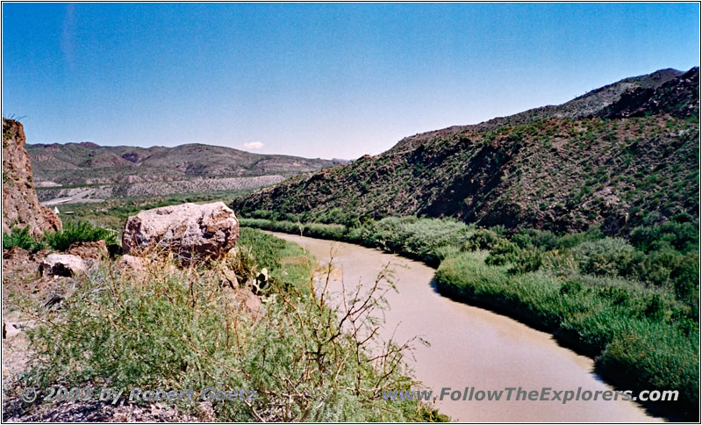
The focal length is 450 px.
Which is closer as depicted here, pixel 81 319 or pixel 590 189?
pixel 81 319

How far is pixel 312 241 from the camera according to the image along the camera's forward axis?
23.9 m

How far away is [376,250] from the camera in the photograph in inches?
767

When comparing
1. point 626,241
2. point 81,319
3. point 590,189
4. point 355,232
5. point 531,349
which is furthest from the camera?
point 355,232

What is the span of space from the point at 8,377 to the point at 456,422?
182 inches

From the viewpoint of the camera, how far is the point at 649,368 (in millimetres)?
5828

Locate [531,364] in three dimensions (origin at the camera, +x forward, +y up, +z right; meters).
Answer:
(7.02, -2.35, 2.78)

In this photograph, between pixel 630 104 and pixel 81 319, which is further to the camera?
pixel 630 104

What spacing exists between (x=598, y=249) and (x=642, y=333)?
5.68 m

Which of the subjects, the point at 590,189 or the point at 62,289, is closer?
the point at 62,289

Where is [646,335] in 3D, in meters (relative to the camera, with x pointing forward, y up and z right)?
(6.49, -1.76, 4.21)

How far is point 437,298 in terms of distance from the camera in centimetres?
1120

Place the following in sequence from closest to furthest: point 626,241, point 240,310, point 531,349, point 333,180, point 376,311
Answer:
point 240,310, point 531,349, point 376,311, point 626,241, point 333,180

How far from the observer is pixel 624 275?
979cm

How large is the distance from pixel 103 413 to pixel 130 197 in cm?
6276

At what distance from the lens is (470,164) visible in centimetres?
2733

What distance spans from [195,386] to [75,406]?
3.74 ft

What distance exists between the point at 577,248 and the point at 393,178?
22473 mm

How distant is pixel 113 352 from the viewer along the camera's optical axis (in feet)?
11.6

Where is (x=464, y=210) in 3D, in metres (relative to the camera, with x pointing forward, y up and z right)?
(22.45, 0.11, 5.61)

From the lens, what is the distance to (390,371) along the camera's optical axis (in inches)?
139

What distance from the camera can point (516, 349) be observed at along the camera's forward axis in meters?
7.71

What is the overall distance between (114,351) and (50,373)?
1.92 feet
